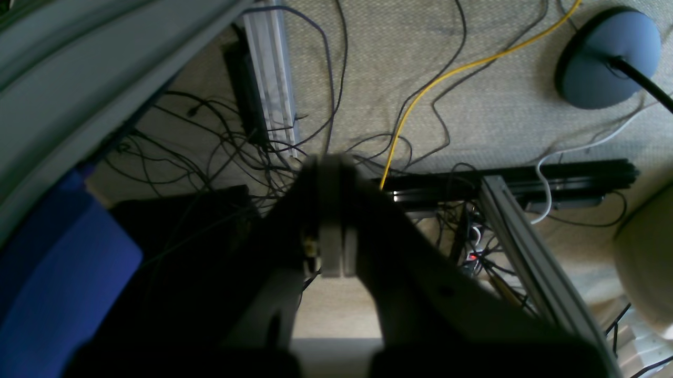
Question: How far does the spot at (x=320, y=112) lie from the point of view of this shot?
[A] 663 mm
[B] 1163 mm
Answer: A

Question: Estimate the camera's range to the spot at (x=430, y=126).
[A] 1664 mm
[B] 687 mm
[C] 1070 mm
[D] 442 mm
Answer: B

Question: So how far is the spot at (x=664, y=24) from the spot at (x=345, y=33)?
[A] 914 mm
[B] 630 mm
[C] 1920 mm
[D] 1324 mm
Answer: B

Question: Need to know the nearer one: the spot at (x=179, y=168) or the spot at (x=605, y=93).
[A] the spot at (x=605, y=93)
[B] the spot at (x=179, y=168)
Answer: A

